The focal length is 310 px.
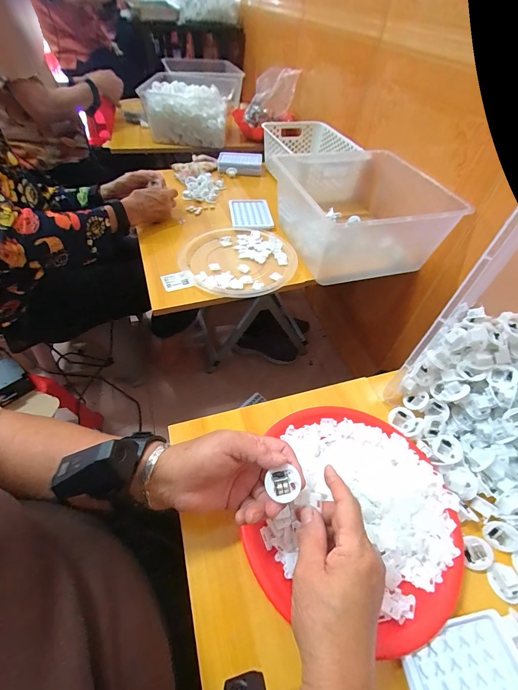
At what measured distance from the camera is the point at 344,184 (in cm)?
79.5

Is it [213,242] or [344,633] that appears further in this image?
[213,242]

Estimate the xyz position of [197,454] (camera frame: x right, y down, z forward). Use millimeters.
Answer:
(-54, 98, 272)

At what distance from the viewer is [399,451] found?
0.373m

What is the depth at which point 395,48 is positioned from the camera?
67.7 cm

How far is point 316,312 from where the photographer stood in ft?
4.058

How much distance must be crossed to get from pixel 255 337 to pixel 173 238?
443 mm

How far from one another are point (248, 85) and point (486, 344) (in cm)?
182.0

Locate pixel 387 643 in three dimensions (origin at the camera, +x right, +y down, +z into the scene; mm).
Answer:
(112, 261, 267)

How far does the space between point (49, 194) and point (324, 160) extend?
667 millimetres

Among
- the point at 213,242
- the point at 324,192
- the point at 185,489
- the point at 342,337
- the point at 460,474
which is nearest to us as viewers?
the point at 185,489

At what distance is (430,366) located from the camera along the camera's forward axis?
415 millimetres

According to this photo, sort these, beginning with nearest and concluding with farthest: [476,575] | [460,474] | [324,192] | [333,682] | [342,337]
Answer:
1. [333,682]
2. [476,575]
3. [460,474]
4. [324,192]
5. [342,337]

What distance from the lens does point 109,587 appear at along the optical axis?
0.795 feet

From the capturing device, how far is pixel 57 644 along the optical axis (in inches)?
7.04

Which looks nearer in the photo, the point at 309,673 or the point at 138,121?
the point at 309,673

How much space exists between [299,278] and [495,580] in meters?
0.507

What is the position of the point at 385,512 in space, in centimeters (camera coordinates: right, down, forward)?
(13.5, 17.8, 32.5)

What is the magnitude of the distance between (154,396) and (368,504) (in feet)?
2.769

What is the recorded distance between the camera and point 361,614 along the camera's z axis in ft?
0.696

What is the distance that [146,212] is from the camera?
66.8cm

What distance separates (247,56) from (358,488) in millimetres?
1916

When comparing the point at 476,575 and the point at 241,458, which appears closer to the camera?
the point at 241,458
